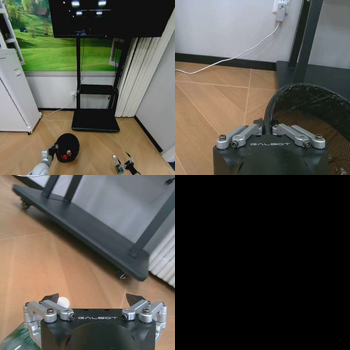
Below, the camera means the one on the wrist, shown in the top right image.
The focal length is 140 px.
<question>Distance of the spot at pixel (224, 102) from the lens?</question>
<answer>Depth: 0.650 metres.</answer>
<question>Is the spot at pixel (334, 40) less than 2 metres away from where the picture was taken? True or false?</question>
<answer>True.</answer>
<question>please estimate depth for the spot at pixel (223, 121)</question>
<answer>Close to 0.553 metres.</answer>
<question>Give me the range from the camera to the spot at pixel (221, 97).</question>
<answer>0.675 metres or so.</answer>
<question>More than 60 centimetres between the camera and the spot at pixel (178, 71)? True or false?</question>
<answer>True.</answer>
